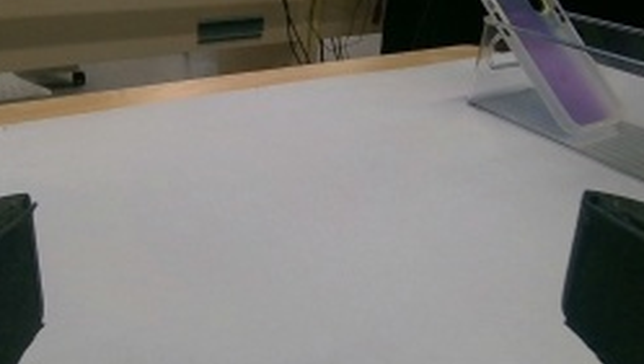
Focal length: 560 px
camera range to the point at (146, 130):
39 cm.
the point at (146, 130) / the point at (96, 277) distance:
16 cm.
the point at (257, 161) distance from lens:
37 cm.
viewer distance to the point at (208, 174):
34 cm.
